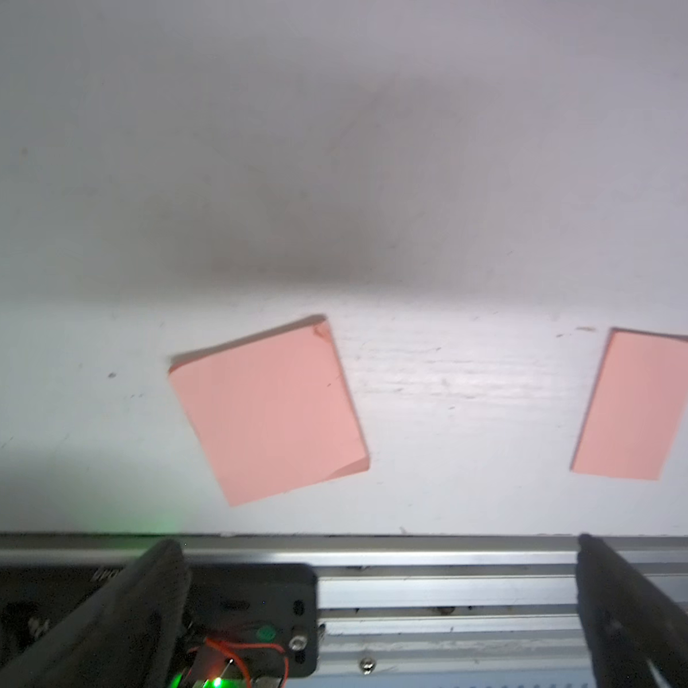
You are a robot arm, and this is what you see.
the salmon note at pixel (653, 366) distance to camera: 19.9 centimeters
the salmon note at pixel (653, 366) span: 7.7 centimeters
